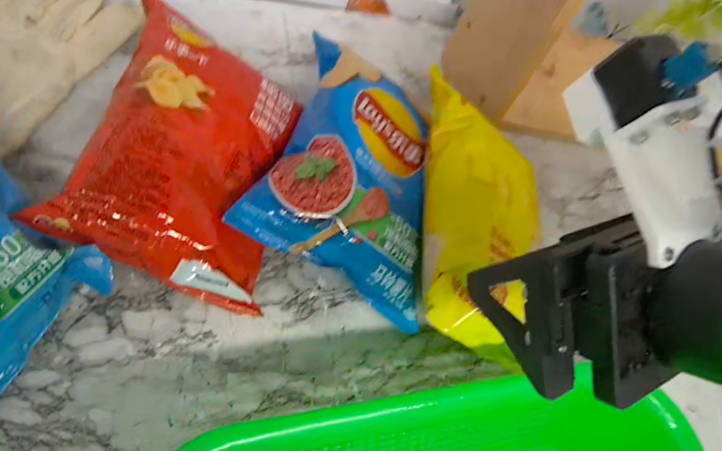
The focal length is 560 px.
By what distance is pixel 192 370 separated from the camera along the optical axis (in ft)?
1.34

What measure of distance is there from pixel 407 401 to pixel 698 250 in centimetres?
18.2

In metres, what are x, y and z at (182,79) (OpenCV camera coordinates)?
(-0.130, -0.101, 0.405)

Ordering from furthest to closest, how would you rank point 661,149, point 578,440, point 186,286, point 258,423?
1. point 578,440
2. point 186,286
3. point 258,423
4. point 661,149

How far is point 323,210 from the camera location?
1.329ft

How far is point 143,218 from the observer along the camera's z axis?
1.199 ft

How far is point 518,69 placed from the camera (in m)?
0.46

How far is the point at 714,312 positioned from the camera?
0.681ft

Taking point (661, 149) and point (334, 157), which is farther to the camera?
point (334, 157)

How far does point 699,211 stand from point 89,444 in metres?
0.37

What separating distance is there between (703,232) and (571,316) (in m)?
0.07

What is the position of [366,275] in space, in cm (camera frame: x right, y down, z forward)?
(0.5, 3.4, 42.5)

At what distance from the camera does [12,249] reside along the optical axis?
330 mm

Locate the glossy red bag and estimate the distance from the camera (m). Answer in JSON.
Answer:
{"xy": [179, 155], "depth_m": 0.387}

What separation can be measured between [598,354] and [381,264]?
0.675ft

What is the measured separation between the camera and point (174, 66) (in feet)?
1.34

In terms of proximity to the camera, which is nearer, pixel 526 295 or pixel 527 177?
pixel 526 295

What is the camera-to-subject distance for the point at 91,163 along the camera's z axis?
0.36m
